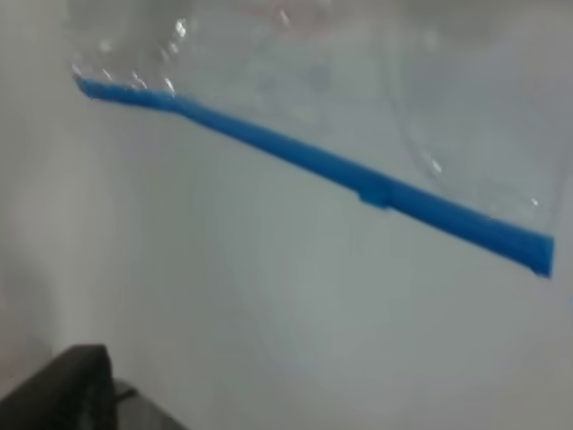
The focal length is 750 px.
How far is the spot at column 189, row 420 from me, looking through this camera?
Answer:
About 51.4 cm.
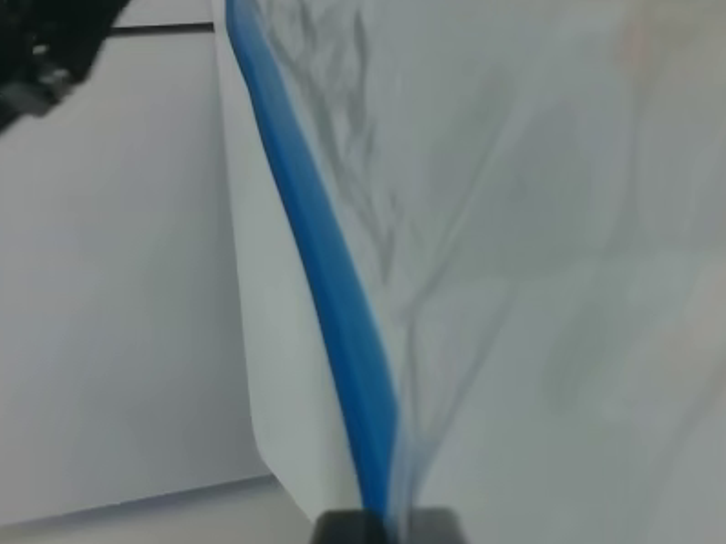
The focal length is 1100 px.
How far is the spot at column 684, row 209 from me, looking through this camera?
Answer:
About 32.1 cm.
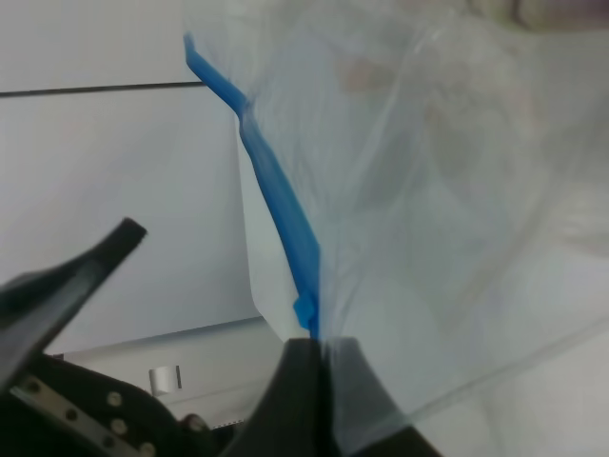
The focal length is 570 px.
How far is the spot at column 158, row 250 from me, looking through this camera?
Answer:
About 83.1 cm.
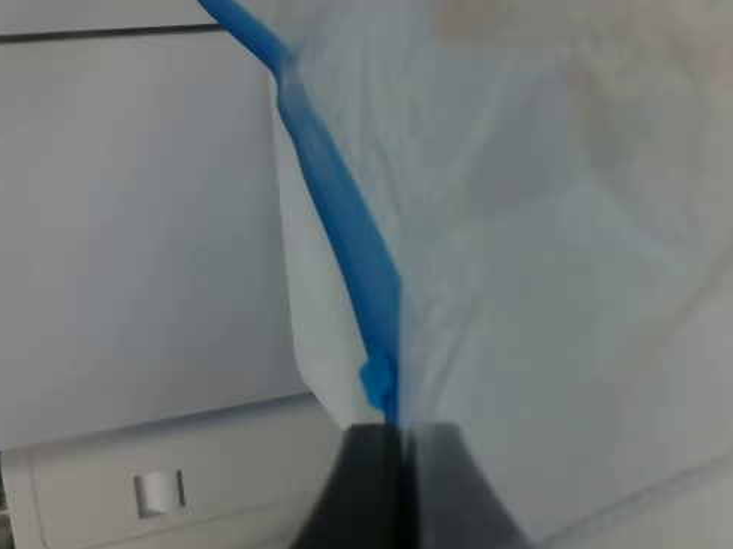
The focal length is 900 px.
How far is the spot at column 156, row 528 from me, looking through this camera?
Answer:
About 146.1 cm.
